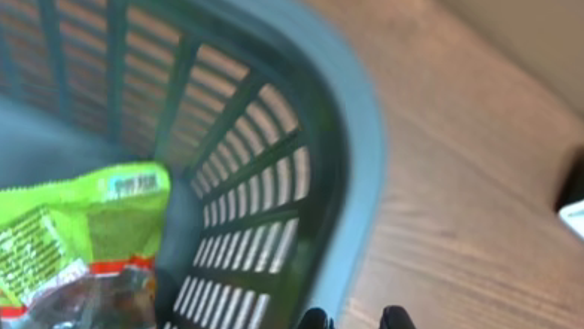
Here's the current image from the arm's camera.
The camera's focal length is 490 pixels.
Query: Camera-to-spot at (230, 161) range? A rough figure will do.
Result: about 32 cm
Query: Camera-to-spot at (327, 36) range? A rough figure will do.
Result: about 20 cm
Query: Camera-to-spot at (392, 155) range? A rough figure will do.
Result: about 53 cm
Query: Camera-to-spot at (277, 112) range? A rough figure will do.
Result: about 24 cm
Query: Camera-to-spot at (213, 165) range? A rough figure will do.
Result: about 35 cm
Query: Camera-to-spot at (237, 15) range? A rough figure will do.
Result: about 20 cm
Query: What's the depth of the spot at (140, 216) in this frame? A rough figure will do.
Result: about 40 cm
Query: Measure the spot at (237, 15) to the spot at (213, 165), straight line. A rough figure will do.
Result: about 16 cm
